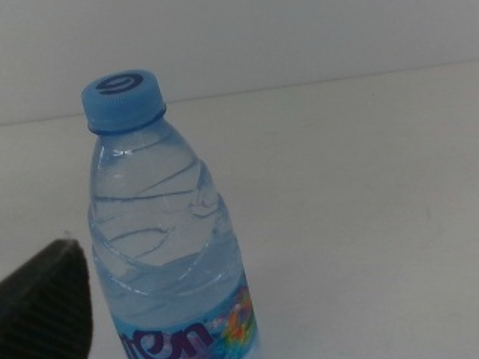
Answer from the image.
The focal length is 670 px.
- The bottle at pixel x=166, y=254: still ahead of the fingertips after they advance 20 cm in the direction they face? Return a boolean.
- False
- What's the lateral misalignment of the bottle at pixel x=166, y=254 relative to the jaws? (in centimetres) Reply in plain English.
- I need to move sideways to line up with the bottle at pixel x=166, y=254, and the move is 5 cm to the left.
